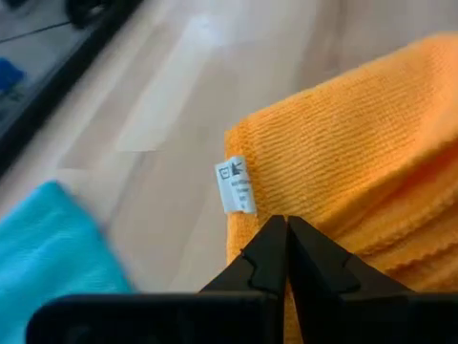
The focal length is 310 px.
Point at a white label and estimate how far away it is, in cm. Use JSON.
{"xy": [235, 184], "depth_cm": 11.2}
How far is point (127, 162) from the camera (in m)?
0.19
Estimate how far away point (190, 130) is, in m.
0.19
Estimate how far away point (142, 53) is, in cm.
28.1
